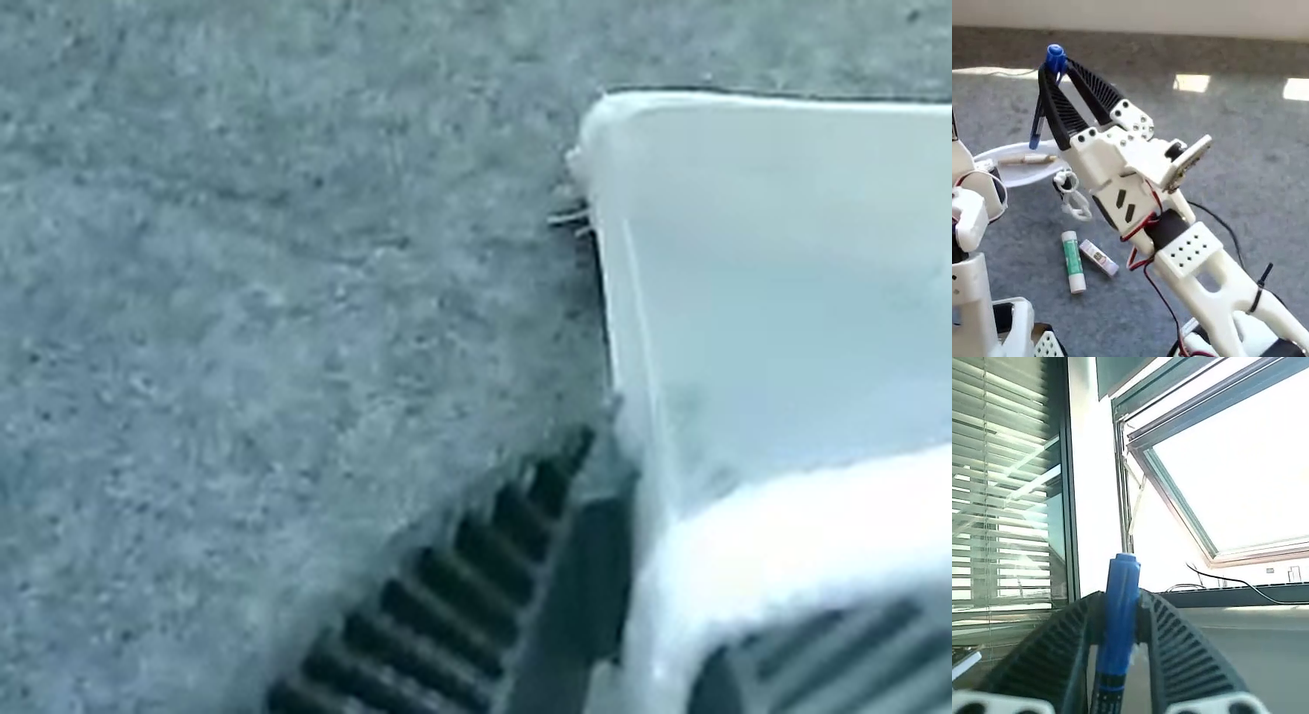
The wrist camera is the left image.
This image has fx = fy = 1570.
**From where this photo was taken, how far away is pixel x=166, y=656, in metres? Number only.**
0.284

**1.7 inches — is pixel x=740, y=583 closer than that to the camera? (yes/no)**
no

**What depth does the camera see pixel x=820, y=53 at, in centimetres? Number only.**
30.4

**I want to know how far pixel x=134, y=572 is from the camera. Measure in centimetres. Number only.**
28.9

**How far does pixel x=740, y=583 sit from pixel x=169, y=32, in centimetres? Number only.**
24.3

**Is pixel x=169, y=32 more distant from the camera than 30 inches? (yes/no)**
no

